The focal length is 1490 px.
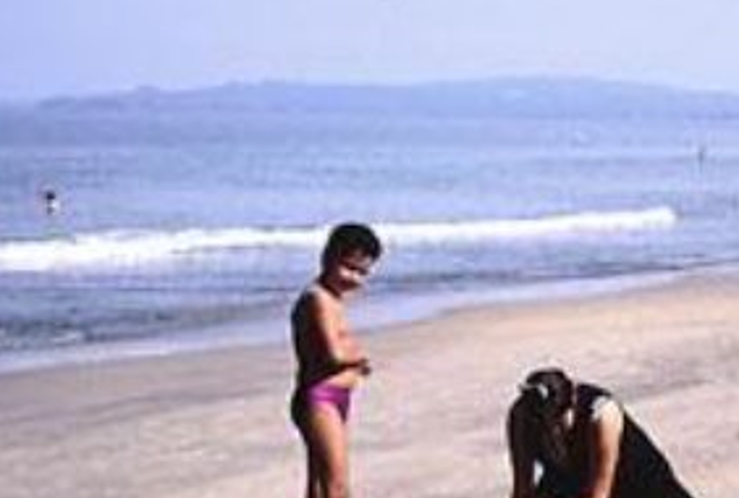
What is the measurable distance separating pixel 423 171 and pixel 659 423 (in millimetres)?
63572

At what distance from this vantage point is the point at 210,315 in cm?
2050

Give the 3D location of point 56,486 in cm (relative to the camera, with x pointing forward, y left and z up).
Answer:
(922, 186, -142)

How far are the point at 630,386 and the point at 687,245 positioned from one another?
846 inches

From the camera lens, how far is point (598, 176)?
70.2m

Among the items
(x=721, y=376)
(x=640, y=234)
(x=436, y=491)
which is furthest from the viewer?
(x=640, y=234)

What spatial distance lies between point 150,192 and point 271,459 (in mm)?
47757

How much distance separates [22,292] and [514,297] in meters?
7.86

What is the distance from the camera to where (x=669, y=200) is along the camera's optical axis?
51.2 m

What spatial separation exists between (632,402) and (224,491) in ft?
11.9

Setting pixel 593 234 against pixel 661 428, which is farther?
pixel 593 234

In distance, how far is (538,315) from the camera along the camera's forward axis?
18717mm

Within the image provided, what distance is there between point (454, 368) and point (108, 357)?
444cm

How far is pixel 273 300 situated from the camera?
73.9 feet

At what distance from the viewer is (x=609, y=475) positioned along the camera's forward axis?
649 cm

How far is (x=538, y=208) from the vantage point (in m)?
46.9

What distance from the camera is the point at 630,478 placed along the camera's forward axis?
6574 mm

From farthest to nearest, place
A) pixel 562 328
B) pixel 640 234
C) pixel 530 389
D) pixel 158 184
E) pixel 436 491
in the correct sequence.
1. pixel 158 184
2. pixel 640 234
3. pixel 562 328
4. pixel 436 491
5. pixel 530 389

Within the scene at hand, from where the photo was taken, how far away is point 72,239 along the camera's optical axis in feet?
112

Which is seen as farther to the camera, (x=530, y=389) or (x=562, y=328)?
(x=562, y=328)

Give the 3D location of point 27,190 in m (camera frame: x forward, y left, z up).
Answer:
(57.78, 12.83, 2.25)

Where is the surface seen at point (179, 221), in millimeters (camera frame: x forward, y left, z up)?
(41755, 5189, 766)
